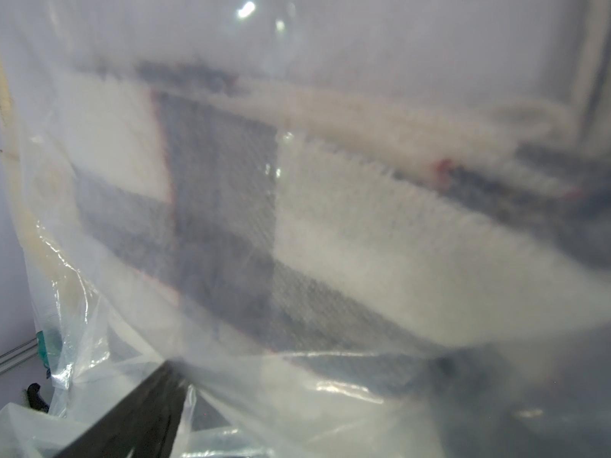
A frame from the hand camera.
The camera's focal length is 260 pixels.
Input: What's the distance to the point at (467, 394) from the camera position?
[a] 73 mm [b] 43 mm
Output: a
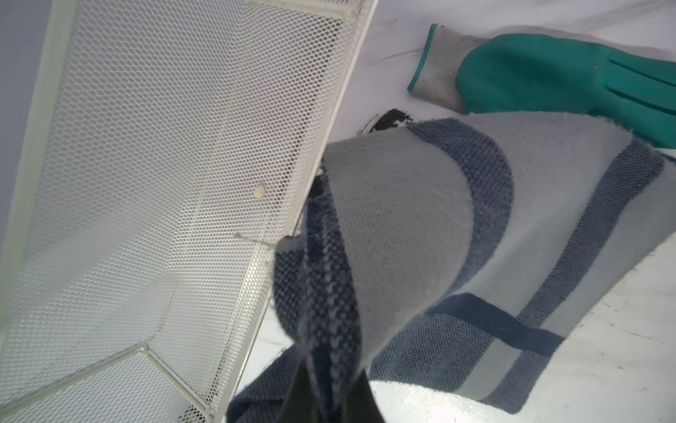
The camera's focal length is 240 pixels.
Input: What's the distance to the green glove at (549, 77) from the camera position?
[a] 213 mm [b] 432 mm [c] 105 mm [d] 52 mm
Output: a
